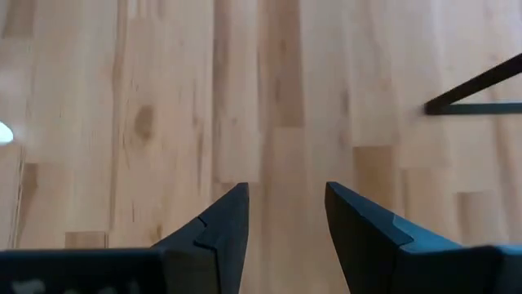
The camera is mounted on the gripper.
the white cap lateral side vs the fingertips	left
fingers to the white cap forward along the approach axis	0.137 m
